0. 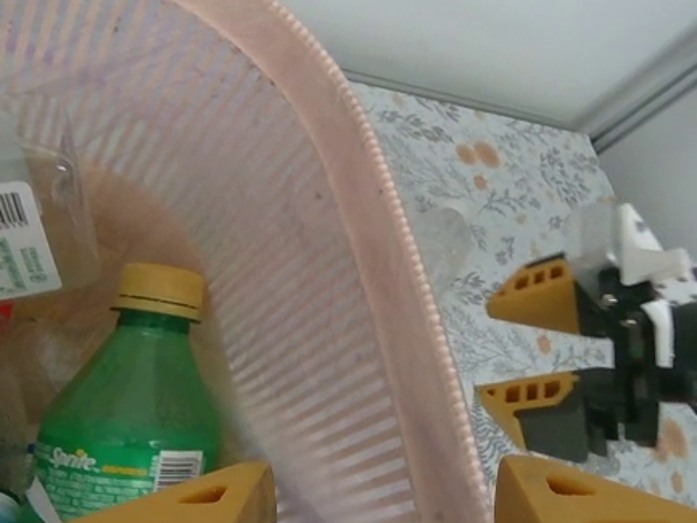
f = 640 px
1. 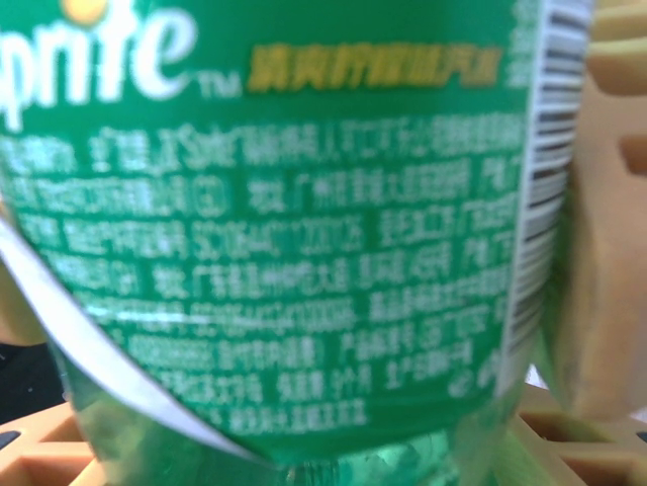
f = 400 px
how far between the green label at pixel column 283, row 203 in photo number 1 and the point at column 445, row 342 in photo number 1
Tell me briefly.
2.8 centimeters or so.
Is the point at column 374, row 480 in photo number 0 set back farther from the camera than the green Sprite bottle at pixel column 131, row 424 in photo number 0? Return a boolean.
False
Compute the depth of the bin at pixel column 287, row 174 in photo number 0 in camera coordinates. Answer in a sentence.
I'd estimate 20.5 centimeters.
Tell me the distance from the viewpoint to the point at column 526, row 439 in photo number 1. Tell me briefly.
About 6.1 centimeters.
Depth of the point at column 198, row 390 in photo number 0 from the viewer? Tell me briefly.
Looks like 23.2 centimeters.
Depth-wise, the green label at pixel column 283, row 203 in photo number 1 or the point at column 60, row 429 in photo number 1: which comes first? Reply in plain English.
the green label at pixel column 283, row 203 in photo number 1
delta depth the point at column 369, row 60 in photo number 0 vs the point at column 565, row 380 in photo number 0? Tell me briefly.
By about 42.3 centimeters.
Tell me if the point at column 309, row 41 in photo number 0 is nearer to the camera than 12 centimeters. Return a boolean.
False
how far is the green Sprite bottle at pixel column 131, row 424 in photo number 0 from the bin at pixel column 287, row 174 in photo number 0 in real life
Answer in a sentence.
They're about 9.6 centimeters apart.
